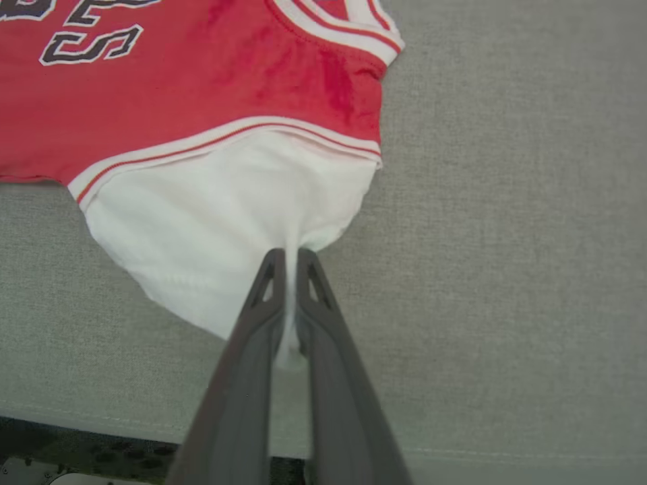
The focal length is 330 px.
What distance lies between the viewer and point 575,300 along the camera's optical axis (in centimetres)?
18.3

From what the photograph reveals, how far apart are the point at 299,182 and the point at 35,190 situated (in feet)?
0.517

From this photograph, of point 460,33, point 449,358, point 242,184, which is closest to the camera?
point 242,184

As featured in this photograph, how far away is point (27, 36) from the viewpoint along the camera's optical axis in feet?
0.592

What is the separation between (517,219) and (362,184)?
8.9cm

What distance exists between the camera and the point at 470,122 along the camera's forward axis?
19.1 centimetres

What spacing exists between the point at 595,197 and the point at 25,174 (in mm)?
321

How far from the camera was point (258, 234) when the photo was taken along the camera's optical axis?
142 mm

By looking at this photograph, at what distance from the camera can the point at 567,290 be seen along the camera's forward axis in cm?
18.3

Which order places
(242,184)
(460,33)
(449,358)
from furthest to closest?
(460,33)
(449,358)
(242,184)

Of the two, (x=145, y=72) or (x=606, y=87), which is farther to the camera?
(x=606, y=87)

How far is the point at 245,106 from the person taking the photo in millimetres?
176

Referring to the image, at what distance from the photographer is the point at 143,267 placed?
0.144m

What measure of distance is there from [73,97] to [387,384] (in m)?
0.241

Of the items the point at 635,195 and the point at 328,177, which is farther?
the point at 635,195

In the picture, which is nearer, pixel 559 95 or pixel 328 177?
pixel 328 177

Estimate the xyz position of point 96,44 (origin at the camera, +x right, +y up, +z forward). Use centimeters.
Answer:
(-13.7, 11.9, 18.2)

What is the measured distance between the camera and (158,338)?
17.3cm

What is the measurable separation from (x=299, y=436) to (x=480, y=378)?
9.9 cm

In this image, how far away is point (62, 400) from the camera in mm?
168

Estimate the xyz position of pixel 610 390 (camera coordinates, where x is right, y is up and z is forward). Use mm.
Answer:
(149, -77, 179)

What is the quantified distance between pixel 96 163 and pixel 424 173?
6.90 inches

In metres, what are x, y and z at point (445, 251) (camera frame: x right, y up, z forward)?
(0.065, -0.005, 0.183)
